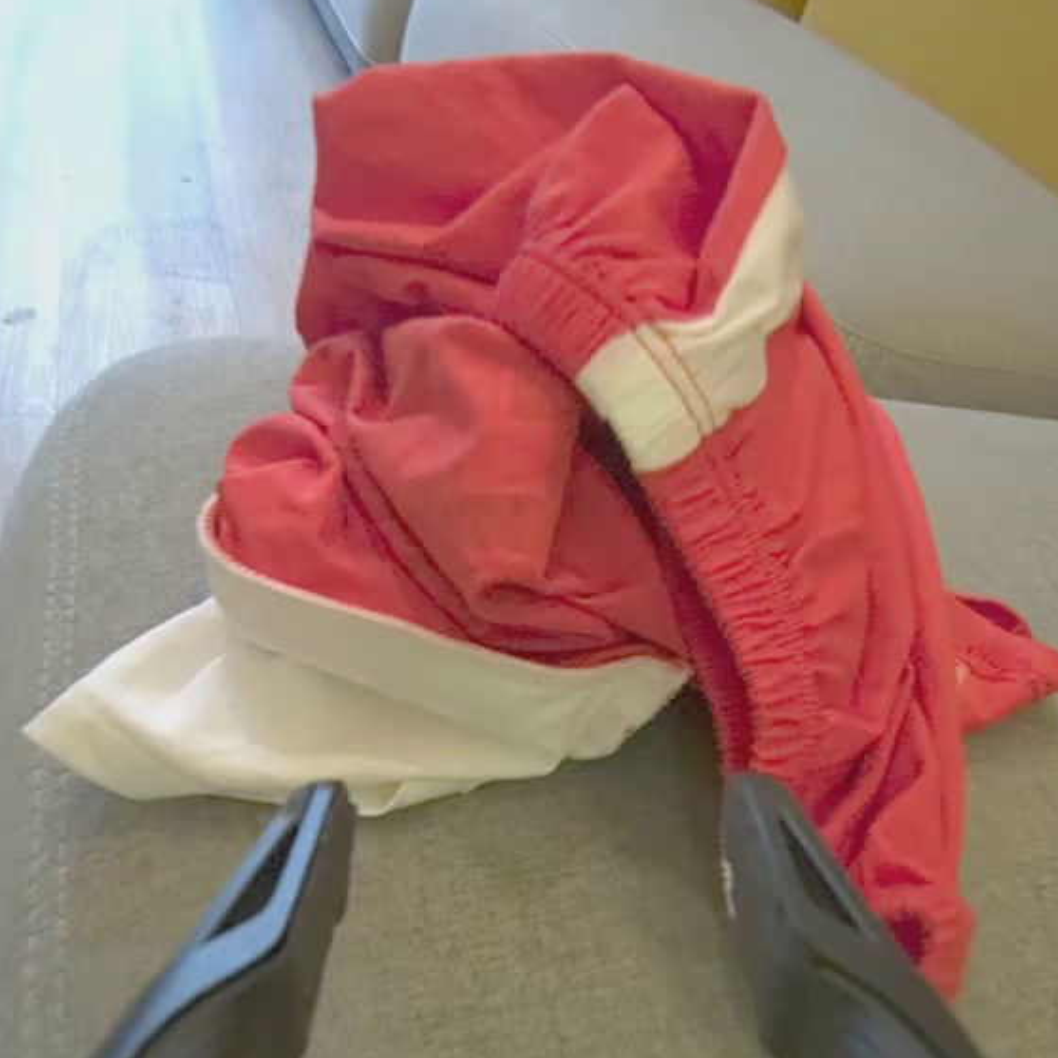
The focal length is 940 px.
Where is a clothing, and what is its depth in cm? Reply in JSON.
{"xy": [500, 561], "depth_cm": 17.6}
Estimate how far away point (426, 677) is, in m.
0.20
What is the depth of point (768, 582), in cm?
17.9
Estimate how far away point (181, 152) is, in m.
1.33
